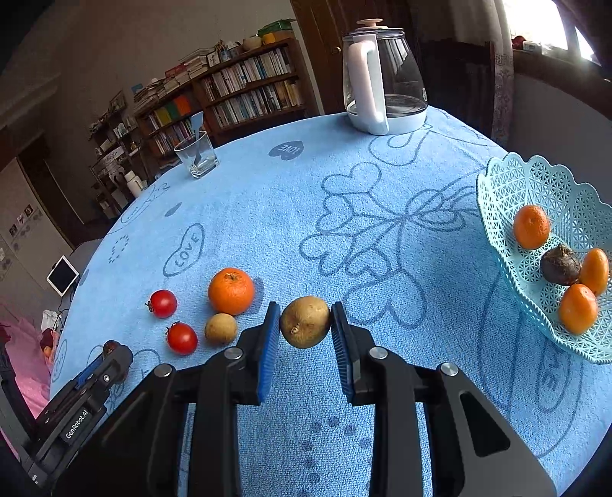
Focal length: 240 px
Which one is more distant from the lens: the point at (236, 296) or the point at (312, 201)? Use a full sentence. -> When the point at (236, 296) and the point at (312, 201) are compared by camera distance, the farther is the point at (312, 201).
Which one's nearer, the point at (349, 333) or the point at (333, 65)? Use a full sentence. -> From the camera's viewpoint, the closer of the point at (349, 333) and the point at (333, 65) is the point at (349, 333).
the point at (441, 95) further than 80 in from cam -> No.
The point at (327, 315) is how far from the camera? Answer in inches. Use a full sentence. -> In camera coordinates, the point at (327, 315) has a depth of 4.6 in.
